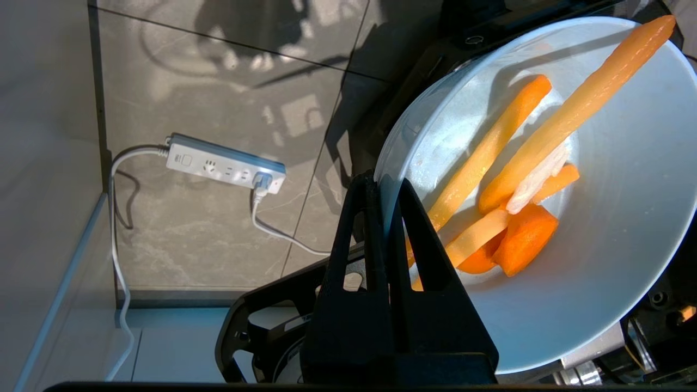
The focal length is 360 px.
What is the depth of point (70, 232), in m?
0.437
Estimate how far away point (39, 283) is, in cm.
36.9
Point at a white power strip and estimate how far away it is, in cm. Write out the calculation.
Position in the image: (202, 158)
Edge pixels: (169, 149), (283, 180)
Size in pixels = sqrt((283 - 169)^2 + (180 - 149)^2) = 118 px
Physical size ≈ 20.6 cm
Distance = focal length * physical size / size in pixels = 360 * 20.6 / 118 = 62.8 cm
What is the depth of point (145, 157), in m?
0.627
